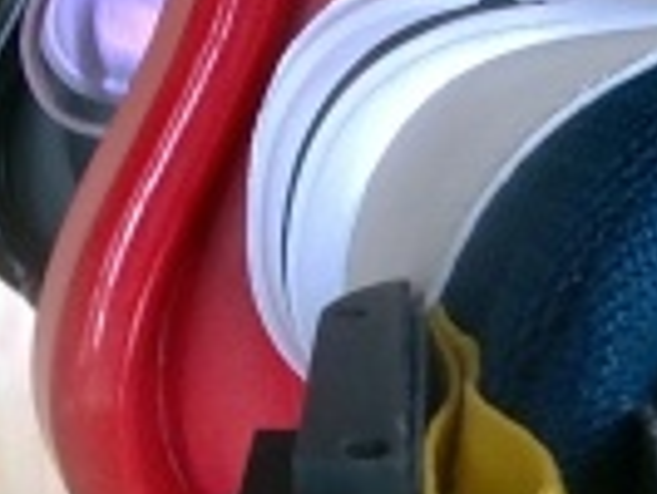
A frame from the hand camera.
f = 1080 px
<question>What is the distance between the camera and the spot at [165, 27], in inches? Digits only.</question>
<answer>7.1</answer>
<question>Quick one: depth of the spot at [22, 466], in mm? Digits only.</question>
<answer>508</answer>
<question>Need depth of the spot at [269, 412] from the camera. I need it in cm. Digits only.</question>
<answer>18.7</answer>
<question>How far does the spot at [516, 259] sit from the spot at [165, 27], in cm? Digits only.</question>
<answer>10.4</answer>
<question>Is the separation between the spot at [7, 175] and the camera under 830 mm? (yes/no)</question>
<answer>Yes</answer>
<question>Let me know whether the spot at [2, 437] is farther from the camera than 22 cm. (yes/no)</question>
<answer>Yes</answer>
